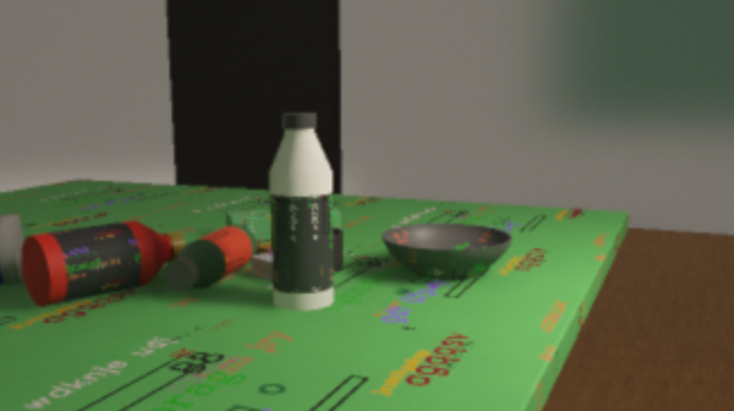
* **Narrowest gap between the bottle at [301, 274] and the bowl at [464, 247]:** 3.1 in
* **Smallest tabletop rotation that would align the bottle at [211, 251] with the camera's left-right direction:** 76 degrees
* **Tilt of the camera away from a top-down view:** 80 degrees
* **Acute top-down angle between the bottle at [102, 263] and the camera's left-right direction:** 45 degrees
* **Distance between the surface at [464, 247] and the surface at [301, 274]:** 9.5 in
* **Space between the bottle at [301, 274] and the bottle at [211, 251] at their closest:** 2.5 in
